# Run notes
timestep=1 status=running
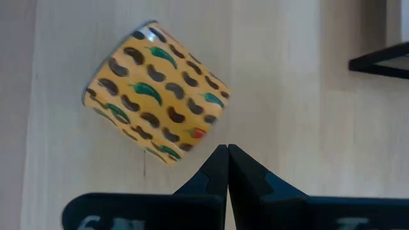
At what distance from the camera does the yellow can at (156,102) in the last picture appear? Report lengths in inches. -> About 3.8 inches.
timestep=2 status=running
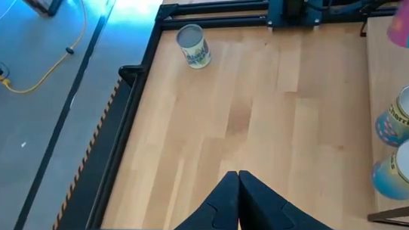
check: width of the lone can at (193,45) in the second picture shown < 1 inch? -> No.
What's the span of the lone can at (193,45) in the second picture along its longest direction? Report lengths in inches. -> About 4.1 inches.
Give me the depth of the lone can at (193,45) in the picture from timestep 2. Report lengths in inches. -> About 21.6 inches.
